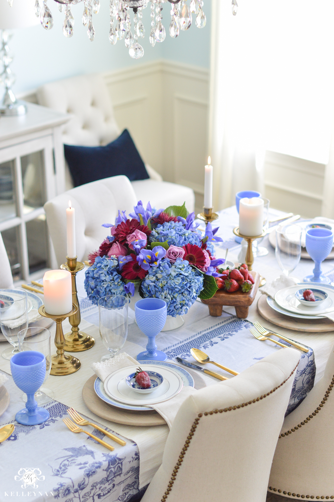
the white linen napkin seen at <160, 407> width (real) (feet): 0.4
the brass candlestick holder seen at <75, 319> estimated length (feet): 0.9
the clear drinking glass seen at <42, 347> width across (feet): 0.3
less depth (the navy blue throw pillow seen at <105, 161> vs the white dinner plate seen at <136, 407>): white dinner plate
